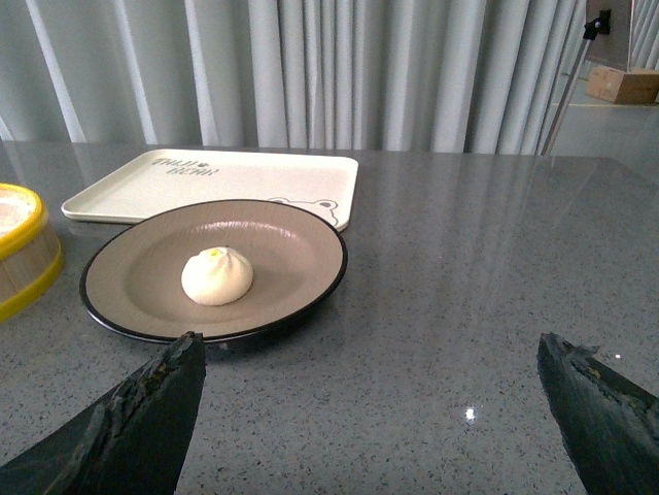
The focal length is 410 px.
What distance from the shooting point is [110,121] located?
2.720 ft

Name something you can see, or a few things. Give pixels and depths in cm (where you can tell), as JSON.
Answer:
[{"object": "plate", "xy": [300, 259], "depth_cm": 39.1}, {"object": "box", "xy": [623, 84]}]

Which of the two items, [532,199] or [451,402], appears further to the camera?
[532,199]

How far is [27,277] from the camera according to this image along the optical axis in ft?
1.217

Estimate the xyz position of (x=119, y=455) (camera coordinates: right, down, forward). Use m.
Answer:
(-0.034, 0.033, 0.066)

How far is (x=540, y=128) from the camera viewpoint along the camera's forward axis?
749 millimetres

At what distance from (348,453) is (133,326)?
0.545ft

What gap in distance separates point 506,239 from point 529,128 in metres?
0.381

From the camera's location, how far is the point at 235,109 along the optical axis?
2.545 ft

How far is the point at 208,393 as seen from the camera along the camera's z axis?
0.291m

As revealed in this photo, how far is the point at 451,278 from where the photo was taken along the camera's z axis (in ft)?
1.358

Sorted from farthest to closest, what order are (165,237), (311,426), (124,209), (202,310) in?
(124,209) > (165,237) > (202,310) > (311,426)

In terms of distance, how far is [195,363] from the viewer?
0.092 meters

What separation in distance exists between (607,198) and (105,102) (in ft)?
2.967

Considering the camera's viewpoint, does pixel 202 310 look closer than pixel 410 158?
Yes

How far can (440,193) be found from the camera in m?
0.605

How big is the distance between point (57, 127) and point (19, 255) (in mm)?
635

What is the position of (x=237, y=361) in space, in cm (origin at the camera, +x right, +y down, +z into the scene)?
(-7.2, 8.4, 31.7)
